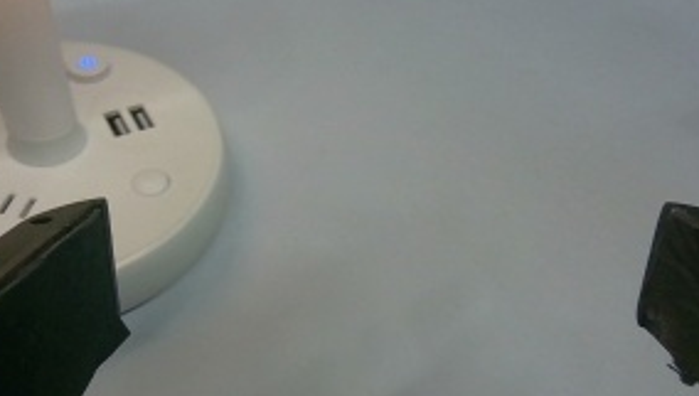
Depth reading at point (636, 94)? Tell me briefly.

The camera depth at point (636, 94) is 32.6 cm.

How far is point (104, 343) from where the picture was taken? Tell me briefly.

The z-distance from the camera to point (104, 343) is 8.3 cm.

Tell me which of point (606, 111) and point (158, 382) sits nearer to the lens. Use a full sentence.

In the depth comparison of point (606, 111) and point (158, 382), the closer one is point (158, 382).

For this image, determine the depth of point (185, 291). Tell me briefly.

The range from the camera to point (185, 291) is 18.3 cm.

